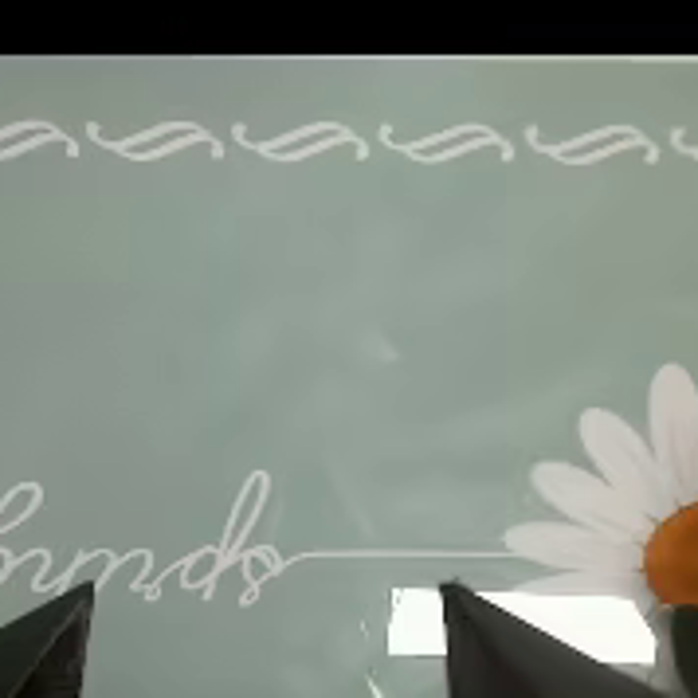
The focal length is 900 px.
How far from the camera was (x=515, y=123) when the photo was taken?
0.757ft

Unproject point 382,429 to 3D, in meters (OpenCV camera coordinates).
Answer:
(0.009, 0.023, 0.253)

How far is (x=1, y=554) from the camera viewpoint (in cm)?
25.7

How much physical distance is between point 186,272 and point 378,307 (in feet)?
0.169

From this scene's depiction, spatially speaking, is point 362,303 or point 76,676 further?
point 362,303

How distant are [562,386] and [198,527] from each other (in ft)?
0.363

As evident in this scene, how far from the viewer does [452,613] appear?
0.184 m

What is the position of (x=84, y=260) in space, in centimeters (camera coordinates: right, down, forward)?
(-6.9, -2.3, 23.2)

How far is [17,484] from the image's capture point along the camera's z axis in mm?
251

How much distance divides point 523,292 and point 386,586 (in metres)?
0.096

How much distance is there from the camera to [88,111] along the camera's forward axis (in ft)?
0.726

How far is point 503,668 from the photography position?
0.158m

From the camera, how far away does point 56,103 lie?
0.220 m

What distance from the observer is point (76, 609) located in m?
0.169

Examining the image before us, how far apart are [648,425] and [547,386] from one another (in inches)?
1.23

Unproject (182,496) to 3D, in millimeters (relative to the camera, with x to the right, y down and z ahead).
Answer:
(-48, 42, 255)

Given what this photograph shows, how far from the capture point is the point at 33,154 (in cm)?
22.3

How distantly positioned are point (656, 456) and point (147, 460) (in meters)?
0.144

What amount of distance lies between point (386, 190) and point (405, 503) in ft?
0.293

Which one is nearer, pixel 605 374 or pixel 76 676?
pixel 76 676
